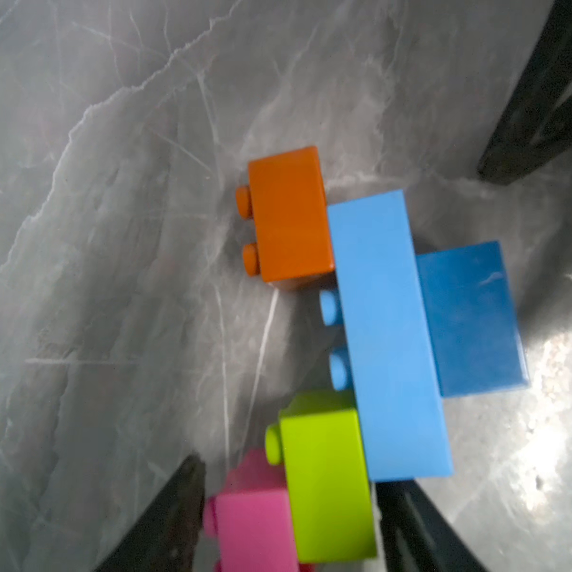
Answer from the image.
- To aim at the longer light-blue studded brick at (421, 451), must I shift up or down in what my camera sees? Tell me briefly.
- Up, as the camera sees it.
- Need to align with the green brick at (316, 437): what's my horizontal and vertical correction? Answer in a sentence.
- Shift it 0.4 cm to the right and 2.6 cm up.
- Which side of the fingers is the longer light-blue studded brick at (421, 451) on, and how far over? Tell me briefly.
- 2.7 cm to the right, roughly.
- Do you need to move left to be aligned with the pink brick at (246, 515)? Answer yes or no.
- yes
